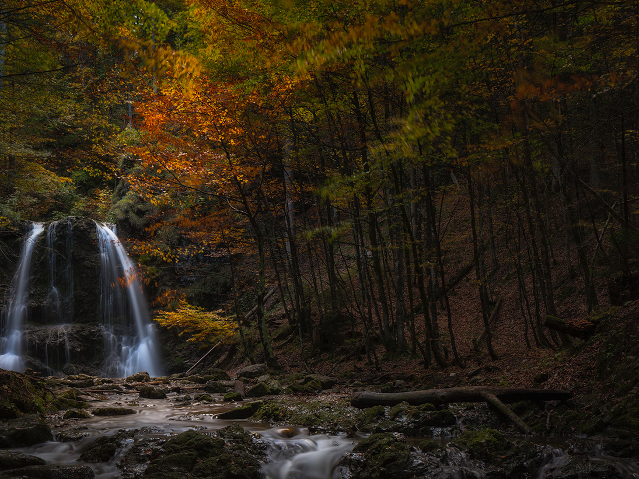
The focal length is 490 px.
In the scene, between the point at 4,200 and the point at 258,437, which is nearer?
the point at 258,437

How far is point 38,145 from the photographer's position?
78.2ft

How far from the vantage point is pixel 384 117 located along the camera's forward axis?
1082 cm

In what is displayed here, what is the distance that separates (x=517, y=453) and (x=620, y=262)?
419 cm

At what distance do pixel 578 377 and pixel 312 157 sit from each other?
31.9 feet

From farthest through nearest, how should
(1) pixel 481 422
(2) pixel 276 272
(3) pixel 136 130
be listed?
(3) pixel 136 130 > (2) pixel 276 272 > (1) pixel 481 422

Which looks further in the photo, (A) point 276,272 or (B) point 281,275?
(B) point 281,275

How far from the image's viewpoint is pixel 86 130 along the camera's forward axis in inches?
1033

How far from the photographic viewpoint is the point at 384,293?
11.6 meters

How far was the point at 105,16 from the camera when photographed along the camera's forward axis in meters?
7.44

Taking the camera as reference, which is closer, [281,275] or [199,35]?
[199,35]

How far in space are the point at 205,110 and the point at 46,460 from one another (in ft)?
28.3

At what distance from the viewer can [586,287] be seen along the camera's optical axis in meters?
9.88

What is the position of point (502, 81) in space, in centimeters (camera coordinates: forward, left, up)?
(1031, -379, 326)

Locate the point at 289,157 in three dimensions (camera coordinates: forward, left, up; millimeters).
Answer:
(12596, 760, 2068)

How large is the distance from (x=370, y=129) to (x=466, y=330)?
6595 mm

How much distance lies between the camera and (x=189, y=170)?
42.9ft

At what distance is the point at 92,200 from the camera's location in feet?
80.8

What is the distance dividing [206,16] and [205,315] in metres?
8.80

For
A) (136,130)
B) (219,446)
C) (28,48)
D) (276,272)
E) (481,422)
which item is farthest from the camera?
(136,130)

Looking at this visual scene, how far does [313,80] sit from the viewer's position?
398 inches

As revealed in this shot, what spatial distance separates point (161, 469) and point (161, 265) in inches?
698

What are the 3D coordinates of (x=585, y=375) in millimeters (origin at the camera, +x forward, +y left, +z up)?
(7359, -4061, -2088)
